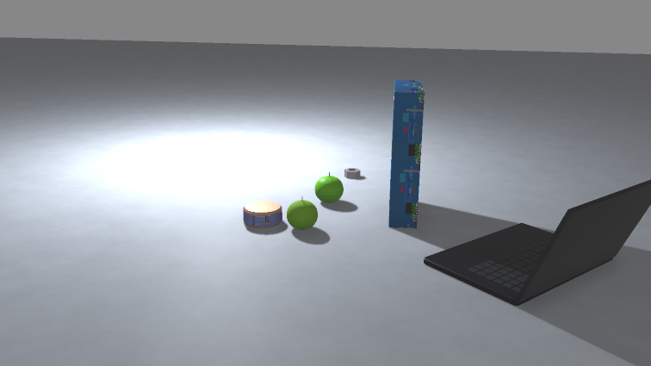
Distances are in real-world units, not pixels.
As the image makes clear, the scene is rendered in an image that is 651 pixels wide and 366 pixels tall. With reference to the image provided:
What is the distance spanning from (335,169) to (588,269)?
0.814 metres

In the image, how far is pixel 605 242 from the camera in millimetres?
1076

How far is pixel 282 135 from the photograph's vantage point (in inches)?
85.30

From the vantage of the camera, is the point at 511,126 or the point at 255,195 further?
the point at 511,126

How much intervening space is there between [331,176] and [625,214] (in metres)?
0.658

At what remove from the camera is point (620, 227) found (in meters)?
1.075

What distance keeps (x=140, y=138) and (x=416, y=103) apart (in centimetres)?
118.6

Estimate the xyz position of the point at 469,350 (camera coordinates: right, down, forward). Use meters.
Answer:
(0.205, 0.239, 0.870)

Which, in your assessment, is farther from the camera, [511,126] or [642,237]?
[511,126]

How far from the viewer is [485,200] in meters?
1.510

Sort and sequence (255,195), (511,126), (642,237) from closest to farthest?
1. (642,237)
2. (255,195)
3. (511,126)

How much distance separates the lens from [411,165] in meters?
1.282

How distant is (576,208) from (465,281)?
0.255m

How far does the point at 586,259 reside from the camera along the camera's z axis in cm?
107.1

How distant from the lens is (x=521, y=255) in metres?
1.159

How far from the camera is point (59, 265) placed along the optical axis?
1130 mm

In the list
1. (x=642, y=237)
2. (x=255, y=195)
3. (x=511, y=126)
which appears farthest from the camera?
(x=511, y=126)

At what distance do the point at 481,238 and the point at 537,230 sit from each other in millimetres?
140

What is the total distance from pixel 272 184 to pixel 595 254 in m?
0.825

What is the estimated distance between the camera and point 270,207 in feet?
4.384

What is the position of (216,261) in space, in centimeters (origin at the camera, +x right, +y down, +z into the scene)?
(-20.4, 14.7, 115.3)

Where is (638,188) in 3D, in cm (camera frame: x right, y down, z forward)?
(51.4, 0.8, 99.9)
